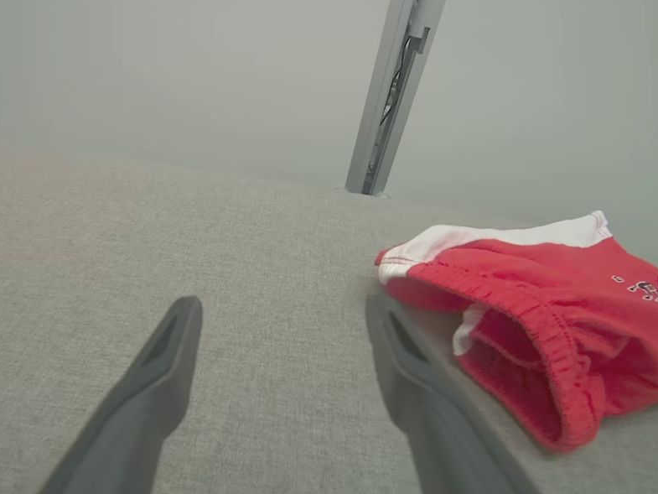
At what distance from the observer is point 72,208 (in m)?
0.30

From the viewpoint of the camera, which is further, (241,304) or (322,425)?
(241,304)

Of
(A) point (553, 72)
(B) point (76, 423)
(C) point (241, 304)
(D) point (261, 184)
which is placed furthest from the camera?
(A) point (553, 72)

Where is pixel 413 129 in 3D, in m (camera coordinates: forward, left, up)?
(0.712, -0.139, 0.194)

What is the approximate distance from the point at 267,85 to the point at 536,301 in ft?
1.90

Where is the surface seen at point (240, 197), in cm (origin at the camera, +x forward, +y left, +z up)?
(37.1, 8.1, 4.5)

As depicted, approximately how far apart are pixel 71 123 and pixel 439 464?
81.2 centimetres

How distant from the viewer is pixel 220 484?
151mm

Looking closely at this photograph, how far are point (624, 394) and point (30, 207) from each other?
1.282ft

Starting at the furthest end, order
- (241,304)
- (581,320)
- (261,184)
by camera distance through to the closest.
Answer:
(261,184)
(241,304)
(581,320)

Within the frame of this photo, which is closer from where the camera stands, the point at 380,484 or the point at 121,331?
the point at 380,484

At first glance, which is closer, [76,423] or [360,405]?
[76,423]

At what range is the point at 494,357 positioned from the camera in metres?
0.22

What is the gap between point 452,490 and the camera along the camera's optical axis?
6.2 cm

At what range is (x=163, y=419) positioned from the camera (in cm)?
7.1

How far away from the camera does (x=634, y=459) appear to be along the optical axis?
0.20m

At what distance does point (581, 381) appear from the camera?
0.18 meters

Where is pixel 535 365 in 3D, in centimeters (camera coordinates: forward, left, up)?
(20.3, -10.0, -5.8)

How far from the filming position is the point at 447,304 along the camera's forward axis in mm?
266

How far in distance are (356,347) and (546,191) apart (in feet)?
2.18

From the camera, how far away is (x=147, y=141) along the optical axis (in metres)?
0.70

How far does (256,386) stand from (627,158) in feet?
2.57

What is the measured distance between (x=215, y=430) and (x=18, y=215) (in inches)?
9.08
